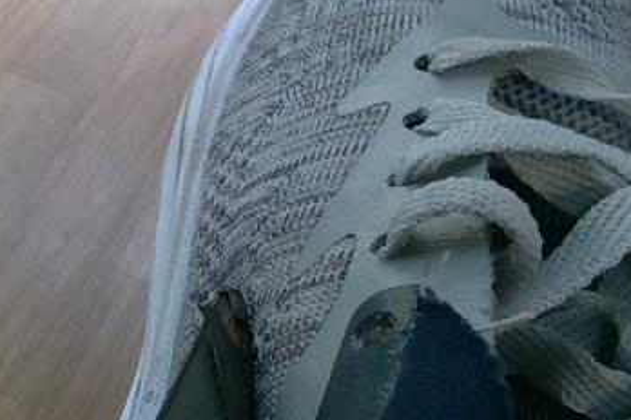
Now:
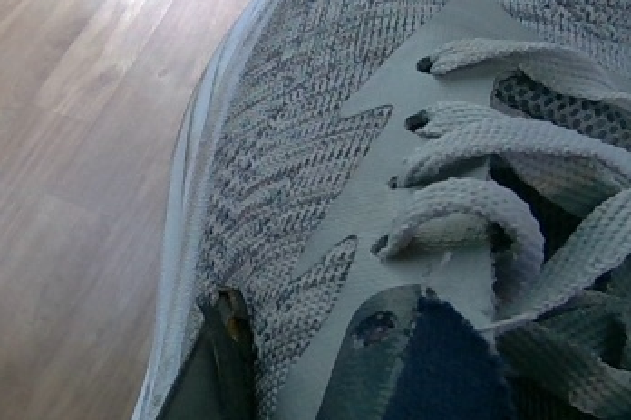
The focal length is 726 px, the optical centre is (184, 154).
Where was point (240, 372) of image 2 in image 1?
on the gripper
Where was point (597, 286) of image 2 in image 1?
on the gripper
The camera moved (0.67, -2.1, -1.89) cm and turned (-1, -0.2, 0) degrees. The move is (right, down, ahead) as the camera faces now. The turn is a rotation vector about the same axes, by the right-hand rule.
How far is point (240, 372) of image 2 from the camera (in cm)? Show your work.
In image 1: it moves with the camera, so can't triangulate
Depth by eye ≈ 7.9 cm
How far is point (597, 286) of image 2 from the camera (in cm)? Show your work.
In image 1: it moves with the camera, so can't triangulate
Depth by eye ≈ 9.0 cm
